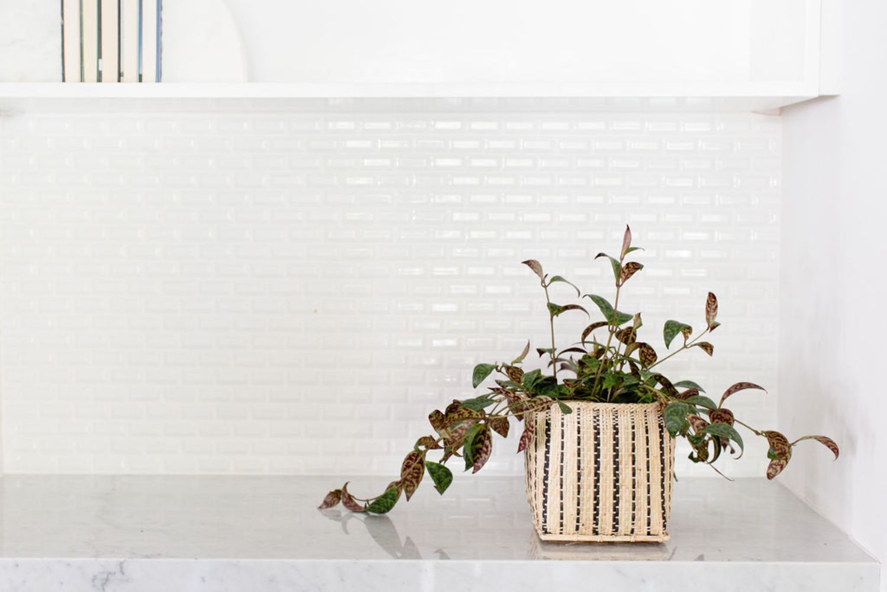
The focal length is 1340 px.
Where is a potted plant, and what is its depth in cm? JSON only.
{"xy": [586, 425], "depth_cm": 145.5}
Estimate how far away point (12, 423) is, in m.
1.763
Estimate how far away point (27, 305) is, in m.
1.754
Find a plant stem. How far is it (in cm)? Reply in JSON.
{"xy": [552, 329], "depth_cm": 151.2}
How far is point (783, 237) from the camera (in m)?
1.719
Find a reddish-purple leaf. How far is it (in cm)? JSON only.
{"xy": [412, 472], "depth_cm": 146.4}
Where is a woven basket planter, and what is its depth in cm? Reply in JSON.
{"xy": [600, 472], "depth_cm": 145.5}
